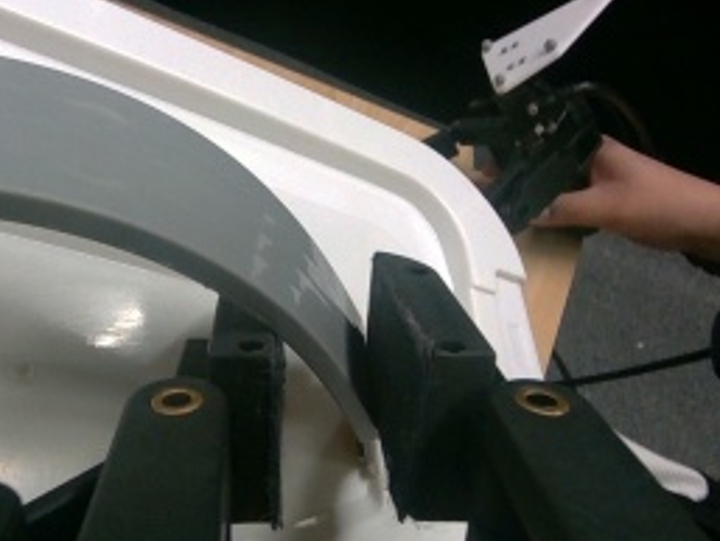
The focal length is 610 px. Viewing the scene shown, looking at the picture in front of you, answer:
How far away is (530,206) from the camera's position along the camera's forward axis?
41.2 cm

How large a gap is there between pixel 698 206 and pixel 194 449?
1.490 ft

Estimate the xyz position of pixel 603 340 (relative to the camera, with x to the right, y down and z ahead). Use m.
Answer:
(0.499, 0.148, 1.350)

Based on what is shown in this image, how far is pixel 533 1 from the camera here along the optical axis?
0.645 m

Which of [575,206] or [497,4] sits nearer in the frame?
[575,206]

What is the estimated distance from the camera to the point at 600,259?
1504 millimetres

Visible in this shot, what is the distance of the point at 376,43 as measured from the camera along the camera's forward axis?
66.5 centimetres

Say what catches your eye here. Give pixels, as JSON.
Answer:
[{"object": "grey handle", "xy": [26, 161]}]

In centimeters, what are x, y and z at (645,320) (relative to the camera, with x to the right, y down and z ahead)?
(61.0, 11.2, 141.9)

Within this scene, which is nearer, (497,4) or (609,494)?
(609,494)

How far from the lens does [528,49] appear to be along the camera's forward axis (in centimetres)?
40.2

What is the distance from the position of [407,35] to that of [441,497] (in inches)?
25.19

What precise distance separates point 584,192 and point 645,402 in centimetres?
109.6

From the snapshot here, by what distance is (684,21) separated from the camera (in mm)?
678

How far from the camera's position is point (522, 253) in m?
0.468

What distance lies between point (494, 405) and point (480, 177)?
1.455 feet

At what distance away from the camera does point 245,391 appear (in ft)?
0.262

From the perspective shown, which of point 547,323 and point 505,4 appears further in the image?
point 505,4
